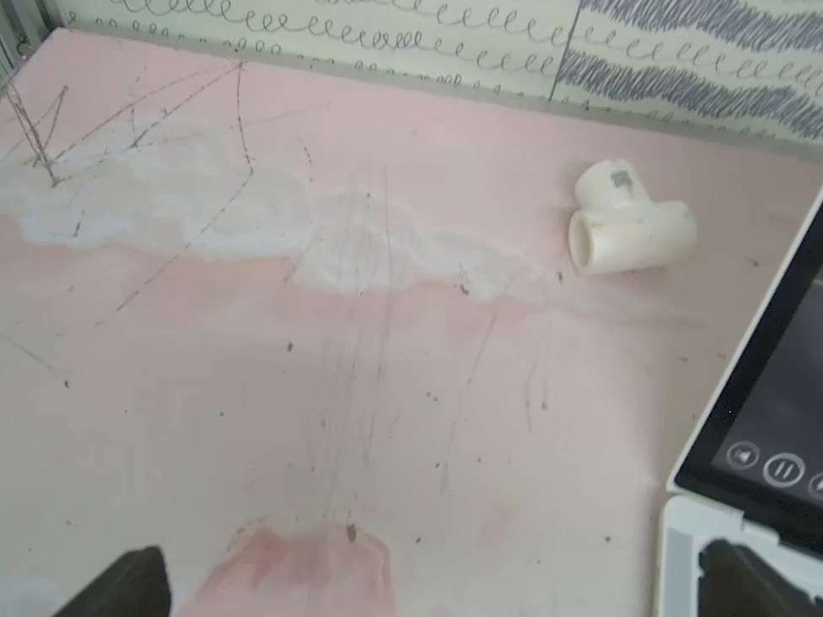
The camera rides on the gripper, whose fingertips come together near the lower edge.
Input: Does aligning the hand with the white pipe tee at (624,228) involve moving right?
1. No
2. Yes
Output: 2
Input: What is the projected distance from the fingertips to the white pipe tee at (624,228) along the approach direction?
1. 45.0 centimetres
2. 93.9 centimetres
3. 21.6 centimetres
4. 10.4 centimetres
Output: 3
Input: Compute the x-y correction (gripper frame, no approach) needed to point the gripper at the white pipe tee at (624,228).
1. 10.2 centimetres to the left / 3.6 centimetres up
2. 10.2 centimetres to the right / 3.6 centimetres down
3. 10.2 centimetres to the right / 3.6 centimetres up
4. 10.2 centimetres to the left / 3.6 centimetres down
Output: 2
